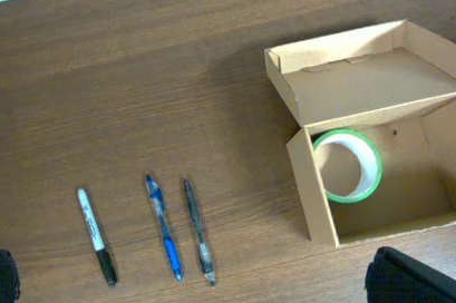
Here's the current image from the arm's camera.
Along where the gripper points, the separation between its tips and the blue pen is 0.345 meters.
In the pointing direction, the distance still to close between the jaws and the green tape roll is 0.338 meters.
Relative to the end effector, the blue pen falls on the left.
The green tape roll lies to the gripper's right.
